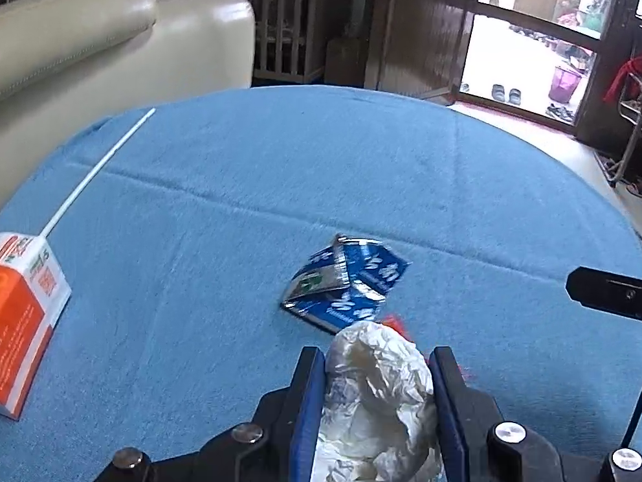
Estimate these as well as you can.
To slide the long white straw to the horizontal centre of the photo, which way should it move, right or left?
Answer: Right
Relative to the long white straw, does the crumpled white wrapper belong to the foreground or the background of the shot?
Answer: The foreground
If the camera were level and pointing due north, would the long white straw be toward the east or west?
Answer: West
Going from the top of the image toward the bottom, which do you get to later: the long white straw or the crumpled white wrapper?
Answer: The crumpled white wrapper
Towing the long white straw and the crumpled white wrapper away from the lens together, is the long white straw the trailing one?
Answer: No
